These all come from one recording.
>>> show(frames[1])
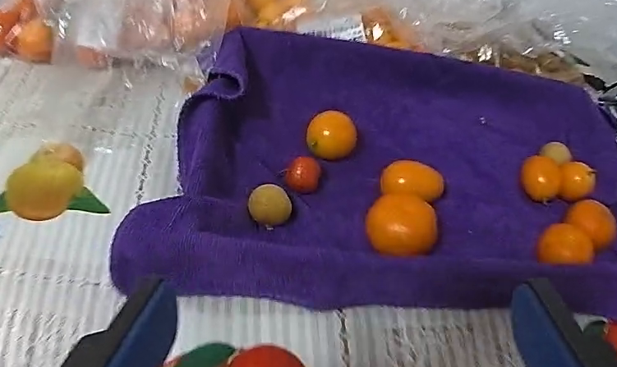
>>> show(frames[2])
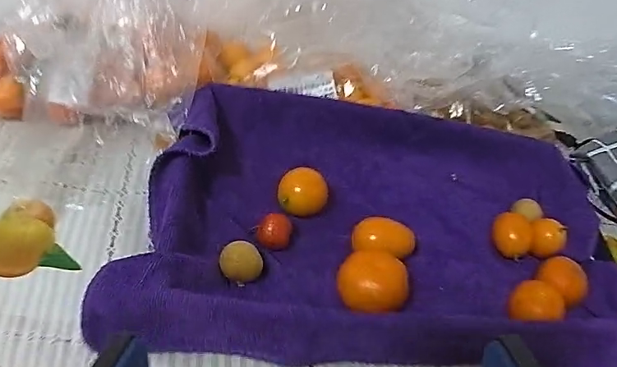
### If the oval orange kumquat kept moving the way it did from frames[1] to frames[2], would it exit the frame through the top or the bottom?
the bottom

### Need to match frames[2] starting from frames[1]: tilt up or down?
up

